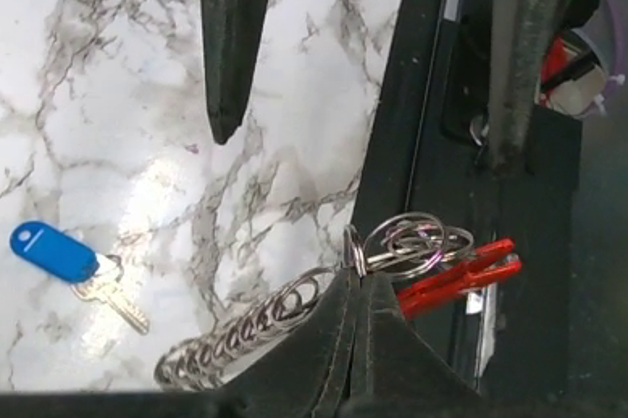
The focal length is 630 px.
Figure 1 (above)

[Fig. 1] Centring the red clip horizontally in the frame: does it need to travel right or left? Left.
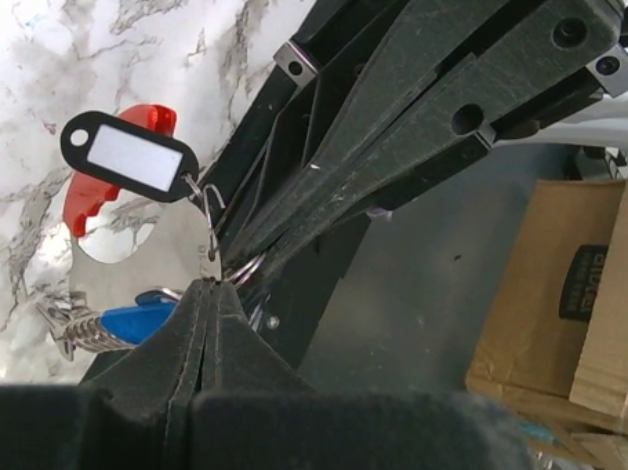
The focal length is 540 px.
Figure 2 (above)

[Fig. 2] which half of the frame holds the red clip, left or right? Left.
